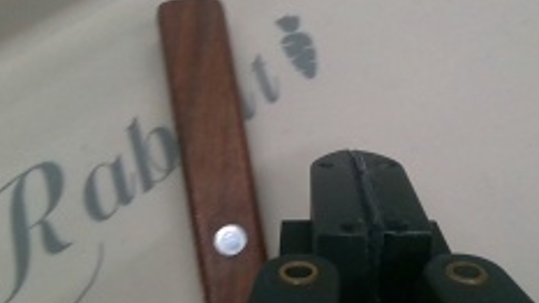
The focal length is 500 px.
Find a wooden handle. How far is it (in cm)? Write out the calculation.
Position in the image: (216, 170)
Edges: (184, 167), (248, 157)
Size in the image = sqrt((248 - 184)^2 + (167 - 157)^2) = 65 px
Actual size: about 1.4 cm
Depth = focal length * actual size / size in the image = 500 * 1.4 / 65 = 10.8 cm
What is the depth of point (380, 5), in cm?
14.1
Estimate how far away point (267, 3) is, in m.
0.14
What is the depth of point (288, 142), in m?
0.12
